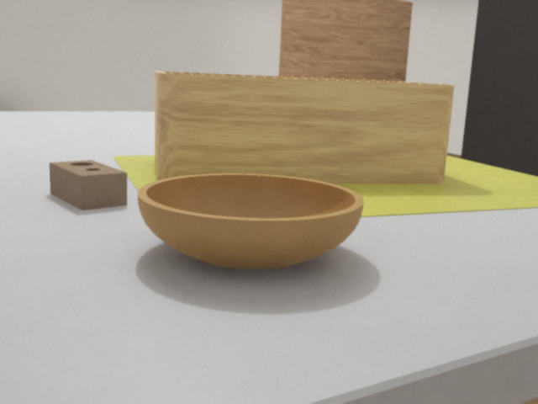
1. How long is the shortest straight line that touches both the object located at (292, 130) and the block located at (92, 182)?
6.4 centimetres
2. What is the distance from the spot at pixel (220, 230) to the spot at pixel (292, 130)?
27.0 centimetres
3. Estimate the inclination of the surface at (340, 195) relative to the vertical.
5°
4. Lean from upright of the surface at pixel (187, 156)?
0°
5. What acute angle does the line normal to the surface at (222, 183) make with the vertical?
83°
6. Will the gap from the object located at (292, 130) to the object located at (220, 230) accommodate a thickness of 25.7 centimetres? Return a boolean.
False
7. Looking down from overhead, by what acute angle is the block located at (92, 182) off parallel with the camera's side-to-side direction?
51°
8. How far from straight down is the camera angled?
78°
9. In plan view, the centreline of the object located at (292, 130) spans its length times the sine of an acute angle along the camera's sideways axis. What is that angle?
78°
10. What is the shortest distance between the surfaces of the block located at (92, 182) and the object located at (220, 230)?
7.5 centimetres
